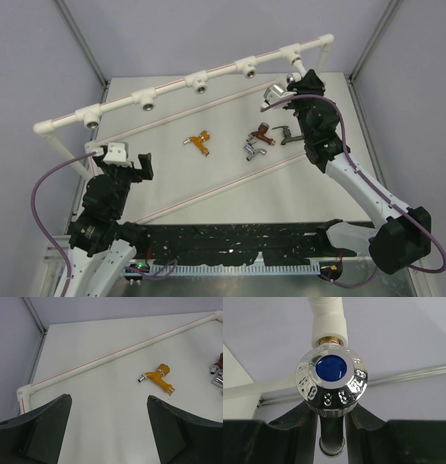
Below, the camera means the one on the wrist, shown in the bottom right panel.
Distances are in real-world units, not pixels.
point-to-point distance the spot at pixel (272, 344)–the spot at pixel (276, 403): 290 millimeters
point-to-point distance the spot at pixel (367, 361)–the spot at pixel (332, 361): 525 millimeters
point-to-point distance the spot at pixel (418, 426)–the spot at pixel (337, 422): 72 millimeters
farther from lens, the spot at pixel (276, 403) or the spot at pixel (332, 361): the spot at pixel (276, 403)
